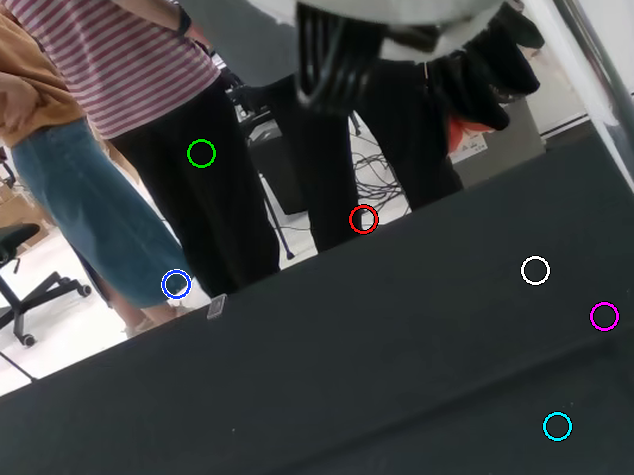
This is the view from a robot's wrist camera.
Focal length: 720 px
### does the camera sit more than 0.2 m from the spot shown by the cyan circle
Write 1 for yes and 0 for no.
1

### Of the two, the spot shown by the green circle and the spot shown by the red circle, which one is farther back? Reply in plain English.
The spot shown by the red circle is the farther one.

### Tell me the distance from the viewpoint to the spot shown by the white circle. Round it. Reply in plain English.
0.6 m, roughly.

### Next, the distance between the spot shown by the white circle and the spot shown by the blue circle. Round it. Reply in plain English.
I'd say 2.2 m.

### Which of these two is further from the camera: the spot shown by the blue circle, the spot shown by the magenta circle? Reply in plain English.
Probably the spot shown by the blue circle.

